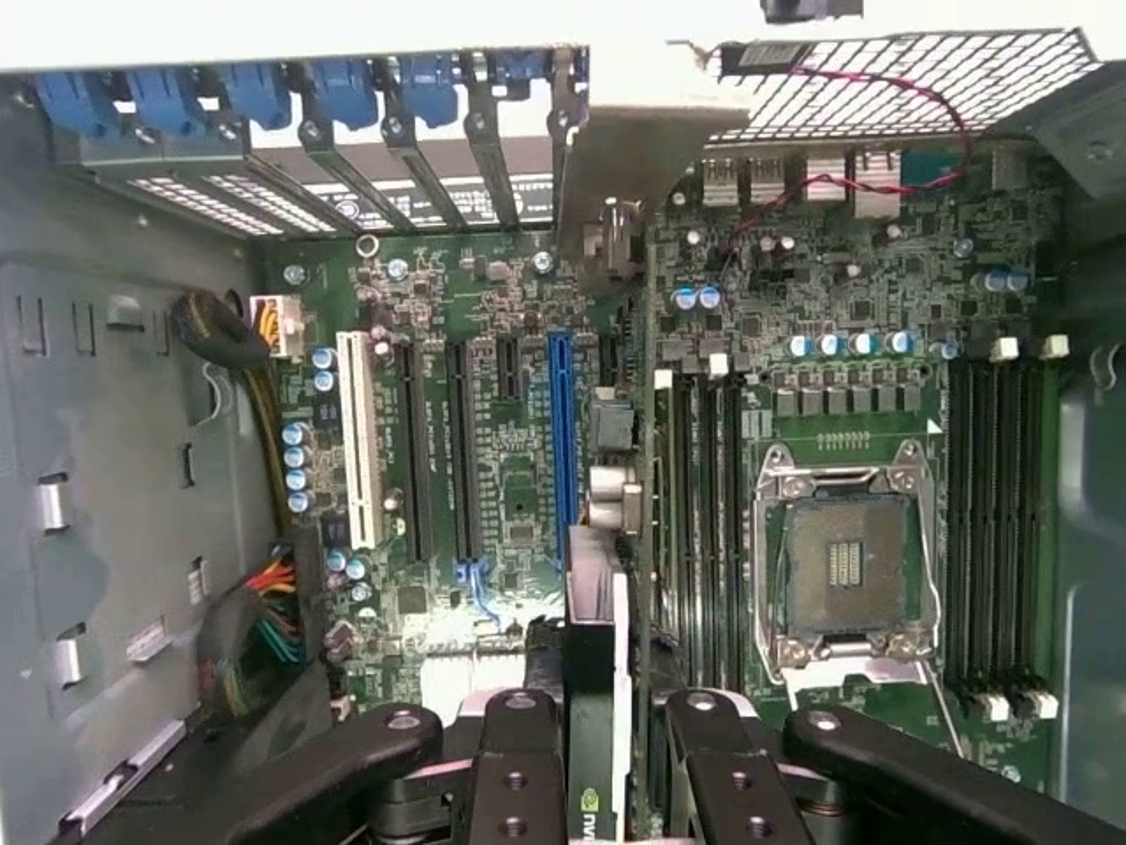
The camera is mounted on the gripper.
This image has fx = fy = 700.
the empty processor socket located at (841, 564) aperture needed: 4.8 centimeters
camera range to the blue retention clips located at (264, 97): 15.6 centimeters
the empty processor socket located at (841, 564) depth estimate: 28.8 centimeters
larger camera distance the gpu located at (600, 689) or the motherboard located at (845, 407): the motherboard
